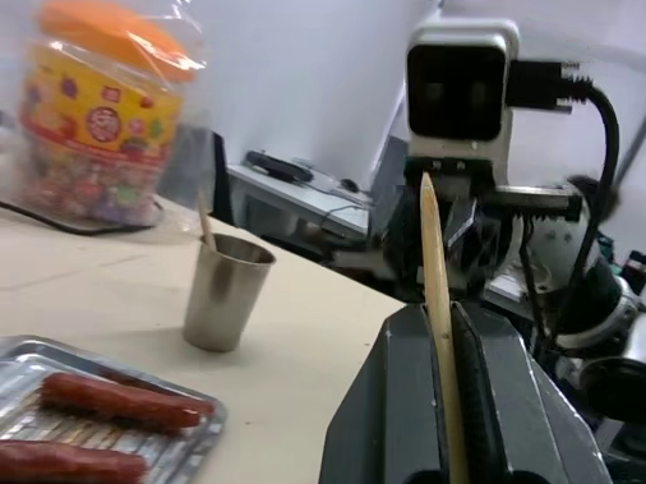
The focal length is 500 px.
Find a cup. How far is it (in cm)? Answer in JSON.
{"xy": [231, 273], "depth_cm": 40.5}
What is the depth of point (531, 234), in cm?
31.2
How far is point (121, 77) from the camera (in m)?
0.522
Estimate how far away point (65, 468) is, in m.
0.234
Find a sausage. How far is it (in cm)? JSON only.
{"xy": [106, 399], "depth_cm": 29.0}
